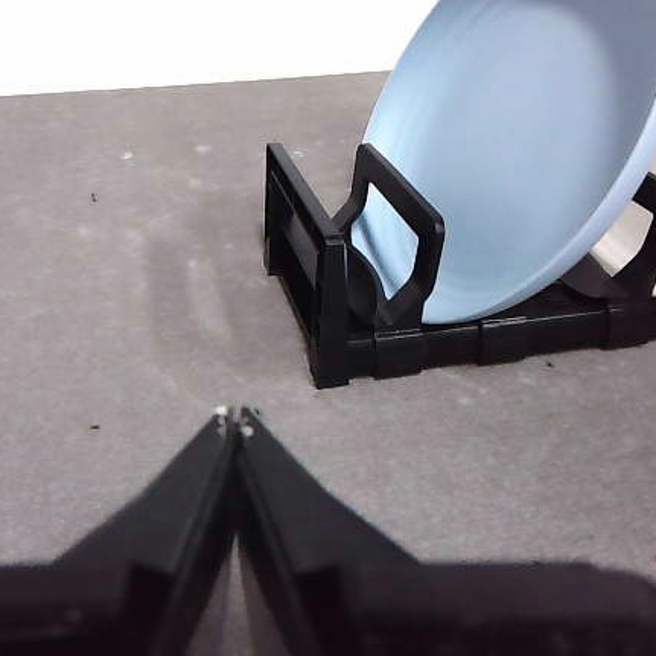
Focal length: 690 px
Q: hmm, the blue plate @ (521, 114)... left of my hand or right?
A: Going by the photo, right.
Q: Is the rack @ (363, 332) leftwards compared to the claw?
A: nope
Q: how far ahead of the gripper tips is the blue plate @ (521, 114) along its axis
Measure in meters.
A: Looks like 0.237 meters.
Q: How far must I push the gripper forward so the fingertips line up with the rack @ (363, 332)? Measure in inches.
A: The rack @ (363, 332): 7.2 inches.
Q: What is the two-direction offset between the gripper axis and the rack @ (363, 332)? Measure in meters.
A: You'd move 0.061 meters right and 0.060 meters down.
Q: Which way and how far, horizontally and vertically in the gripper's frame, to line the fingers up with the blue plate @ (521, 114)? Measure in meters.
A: You'd move 0.142 meters right and 0.034 meters up.
